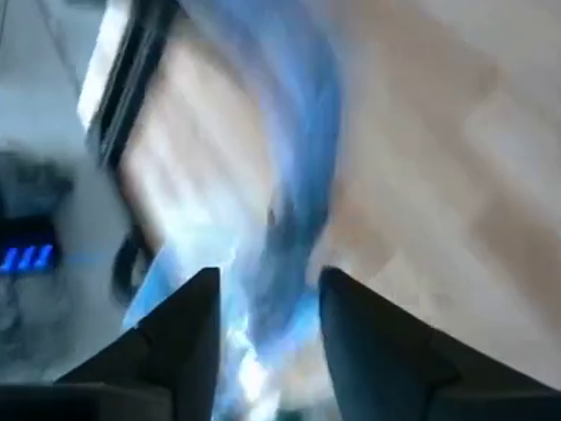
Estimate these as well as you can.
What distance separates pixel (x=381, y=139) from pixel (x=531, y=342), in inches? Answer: Looks like 6.2 in.
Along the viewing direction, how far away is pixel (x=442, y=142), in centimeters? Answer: Somewhere near 30.3 cm.
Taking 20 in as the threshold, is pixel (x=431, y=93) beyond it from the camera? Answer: no
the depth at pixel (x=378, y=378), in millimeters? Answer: The depth is 79 mm.
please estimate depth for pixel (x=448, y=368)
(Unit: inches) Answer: I'd estimate 2.5 in.
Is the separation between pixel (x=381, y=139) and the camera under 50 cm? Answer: yes
